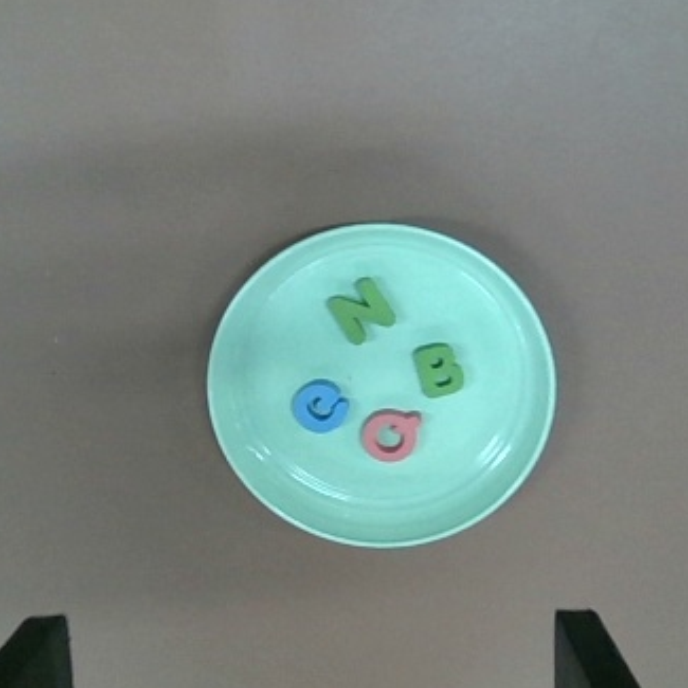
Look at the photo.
How broad is the mint green plate? It measures about 0.198 m.
Determine the distance from the green small letter at pixel column 358, row 310 to the mint green plate at pixel column 335, row 473. It comes to 0.106 m.
